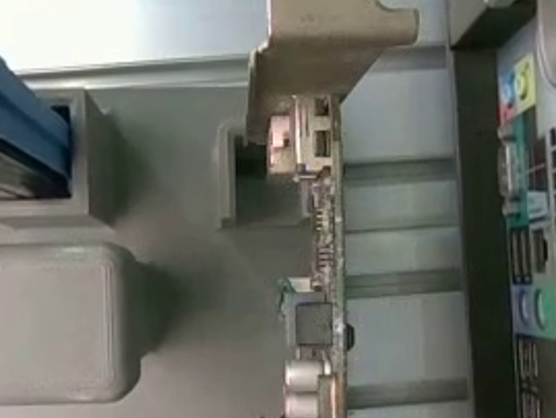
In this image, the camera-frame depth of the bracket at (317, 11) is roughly 12.3 cm.
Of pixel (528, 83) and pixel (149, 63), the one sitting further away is pixel (149, 63).
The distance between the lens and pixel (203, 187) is 28.8 cm.
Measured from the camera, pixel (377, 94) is 29.8 cm away.
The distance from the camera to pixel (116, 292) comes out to 14.4 cm.
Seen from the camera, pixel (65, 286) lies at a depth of 14.4 cm.
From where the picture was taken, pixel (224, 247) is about 28.6 cm away.
